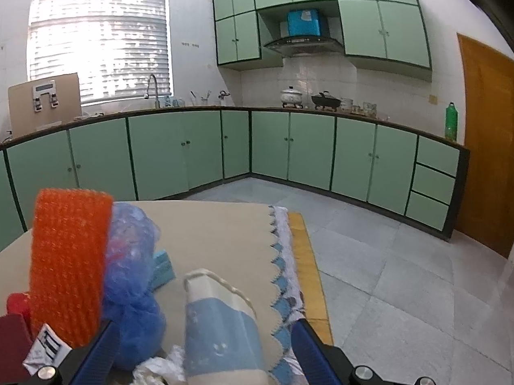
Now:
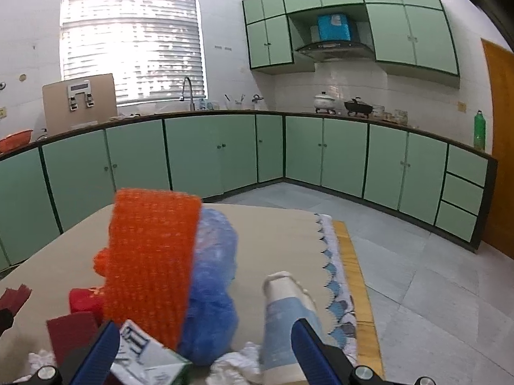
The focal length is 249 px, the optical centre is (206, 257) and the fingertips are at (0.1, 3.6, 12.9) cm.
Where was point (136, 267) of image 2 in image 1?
[52, 269]
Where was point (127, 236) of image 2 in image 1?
[44, 238]
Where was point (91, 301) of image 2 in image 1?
[24, 305]
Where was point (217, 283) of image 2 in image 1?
[131, 284]
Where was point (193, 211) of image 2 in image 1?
[103, 209]
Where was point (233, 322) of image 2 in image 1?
[159, 324]
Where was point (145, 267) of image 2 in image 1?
[59, 269]
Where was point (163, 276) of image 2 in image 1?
[75, 277]
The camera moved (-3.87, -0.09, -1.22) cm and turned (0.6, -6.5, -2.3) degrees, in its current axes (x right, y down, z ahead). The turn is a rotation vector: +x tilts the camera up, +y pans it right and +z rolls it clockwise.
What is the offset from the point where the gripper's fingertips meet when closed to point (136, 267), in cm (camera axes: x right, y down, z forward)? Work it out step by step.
Same point in image 1: (52, 269)
Lens distortion: too large to triangulate
Depth: about 16.5 cm
Right of the camera: about -4.8 cm
Down from the camera: about 0.7 cm
Offset = (right, down, depth) - fingertips = (-4.8, 0.7, 16.5) - (0.1, 3.6, 12.9) = (-4.9, -2.9, 3.6) cm
Would the fingertips close on that exact spot? no
